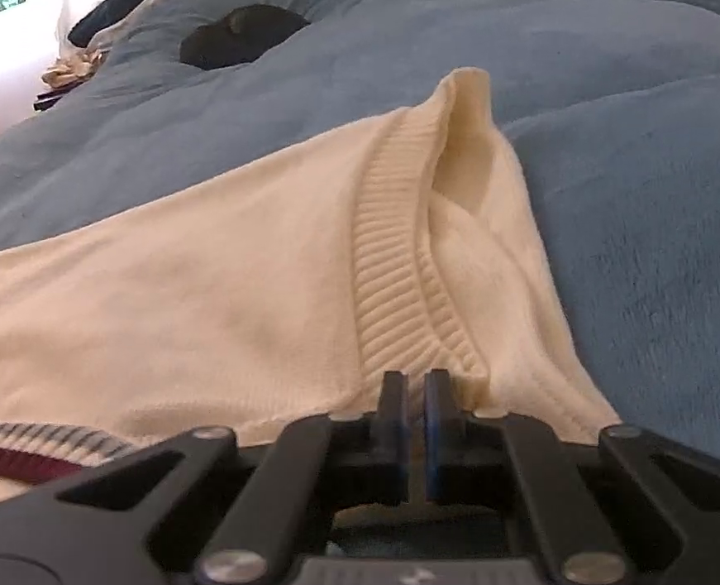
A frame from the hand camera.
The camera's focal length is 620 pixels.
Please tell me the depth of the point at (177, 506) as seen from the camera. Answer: 7.1 cm
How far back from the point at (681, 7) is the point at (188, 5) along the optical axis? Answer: 107.7 cm
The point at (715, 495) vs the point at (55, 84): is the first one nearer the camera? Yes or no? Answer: yes
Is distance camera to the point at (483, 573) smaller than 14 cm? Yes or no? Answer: yes
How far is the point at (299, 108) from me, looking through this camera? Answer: 39.3 cm
